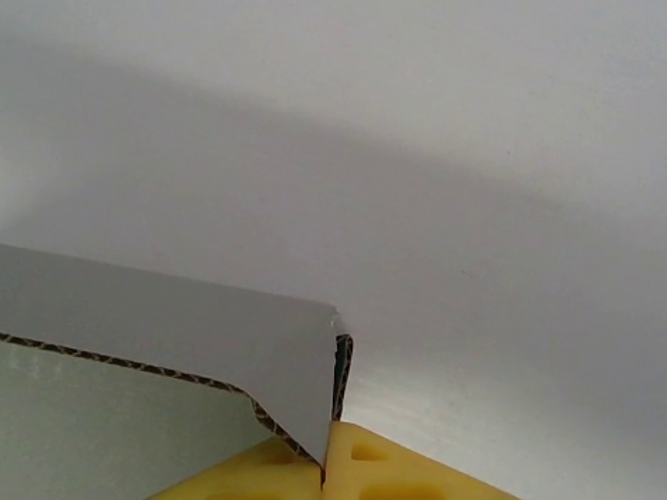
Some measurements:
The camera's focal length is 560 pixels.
What's the distance from my viewpoint to the spot at (198, 82)? Spell it out. Answer: Twenty-three centimetres.
What's the camera depth reading for the spot at (455, 272)? Spell it out. Answer: Twenty-one centimetres.
How far away does the spot at (402, 299) sit from the point where this was shot? Spell it out. Answer: Twenty-one centimetres.
How far are the spot at (180, 254) and the spot at (402, 299) from each other? Spell it out. Answer: Nine centimetres.
Let me check the distance from the spot at (357, 63) to the spot at (251, 170). Spell it out. Answer: Six centimetres.
What distance separates the spot at (408, 276) from the spot at (455, 272)? Spell it out. Answer: Two centimetres.
In this picture, how far from the camera is the spot at (357, 63)? Spell it out. Answer: Twenty-three centimetres.
From the camera, how far is the spot at (251, 170)? Spell it out. Answer: Twenty-two centimetres.
